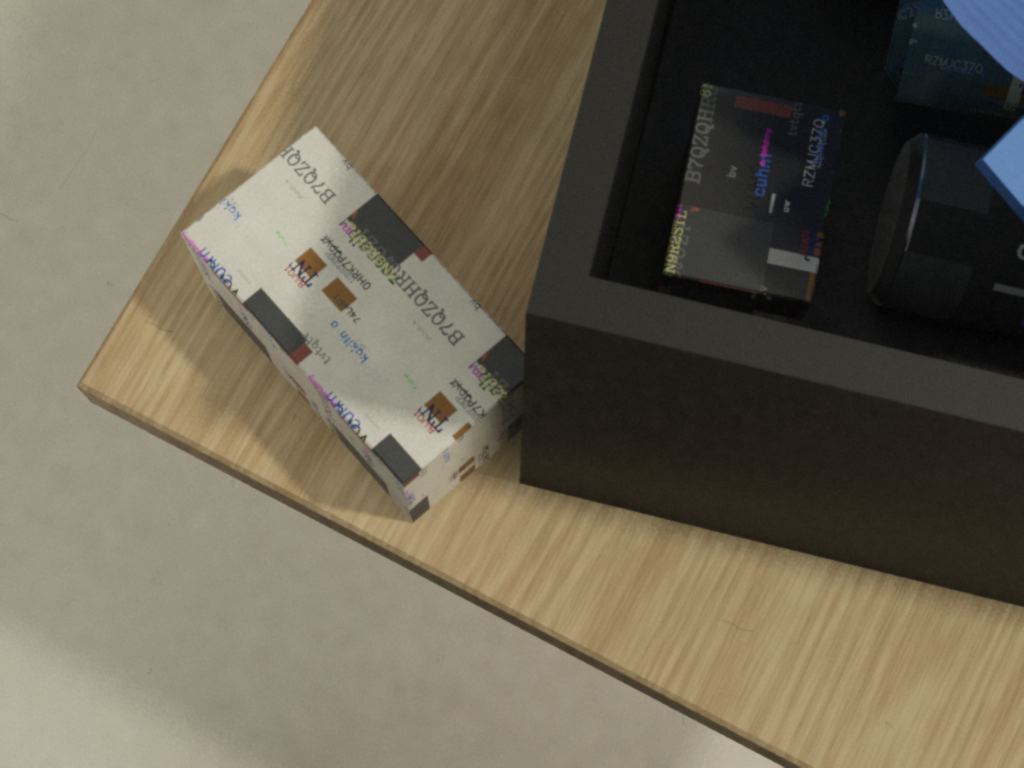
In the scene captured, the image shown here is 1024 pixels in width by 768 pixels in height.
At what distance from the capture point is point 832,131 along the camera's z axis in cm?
63.6

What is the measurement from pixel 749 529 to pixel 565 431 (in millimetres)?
109

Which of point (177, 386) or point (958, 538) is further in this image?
point (177, 386)

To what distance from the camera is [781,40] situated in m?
0.723

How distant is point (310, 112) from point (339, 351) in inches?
5.60

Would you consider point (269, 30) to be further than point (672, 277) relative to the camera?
Yes

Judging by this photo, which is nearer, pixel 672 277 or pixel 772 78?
pixel 672 277

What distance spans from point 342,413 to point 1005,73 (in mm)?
265

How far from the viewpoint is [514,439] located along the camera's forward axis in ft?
2.241

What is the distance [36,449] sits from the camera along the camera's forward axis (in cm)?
136.6

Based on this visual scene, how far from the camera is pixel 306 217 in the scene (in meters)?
0.629

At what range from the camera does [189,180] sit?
56.03 inches

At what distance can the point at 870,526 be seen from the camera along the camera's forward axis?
603 mm

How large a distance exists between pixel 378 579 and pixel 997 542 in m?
0.810

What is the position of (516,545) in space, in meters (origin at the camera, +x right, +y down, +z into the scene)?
(0.002, 0.061, 0.672)

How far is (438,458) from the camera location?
0.613 meters

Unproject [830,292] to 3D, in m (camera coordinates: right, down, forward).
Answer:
(0.125, -0.036, 0.695)
